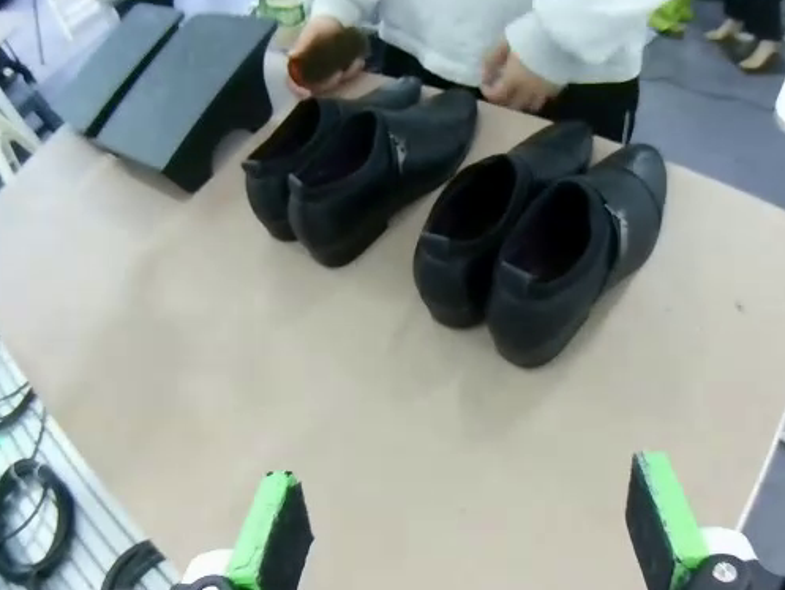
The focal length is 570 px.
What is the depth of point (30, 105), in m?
2.255
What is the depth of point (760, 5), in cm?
186.7
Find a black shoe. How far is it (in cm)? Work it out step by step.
Position in the image: (588, 231)
Endpoints: (530, 206), (613, 285)
Apparent size = sqrt((613 - 530)^2 + (285 - 206)^2) = 115 px
Real size ≈ 9.5 cm
Depth = focal length * real size / apparent size = 570 * 9.5 / 115 = 47.1 cm
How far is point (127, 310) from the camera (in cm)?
57.2
